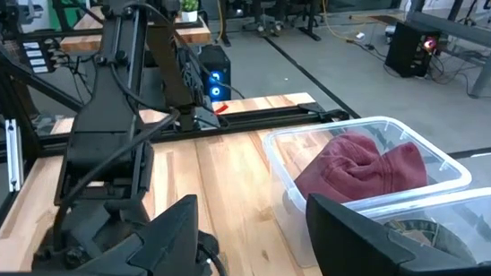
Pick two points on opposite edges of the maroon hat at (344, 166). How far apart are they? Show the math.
Physical size ≈ 16.5 cm
Edges: (297, 176), (418, 152)
Size in pixels = sqrt((418 - 297)^2 + (176 - 152)^2) = 123 px
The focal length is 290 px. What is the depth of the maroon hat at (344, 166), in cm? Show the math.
Distance from the camera = focal length * physical size / size in pixels = 290 * 16.5 / 123 = 38.9 cm
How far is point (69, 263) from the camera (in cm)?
22.1
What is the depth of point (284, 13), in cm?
489.4
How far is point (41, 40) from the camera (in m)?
1.521
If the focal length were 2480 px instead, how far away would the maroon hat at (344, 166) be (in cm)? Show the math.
Distance from the camera = focal length * physical size / size in pixels = 2480 * 16.5 / 123 = 332.7 cm
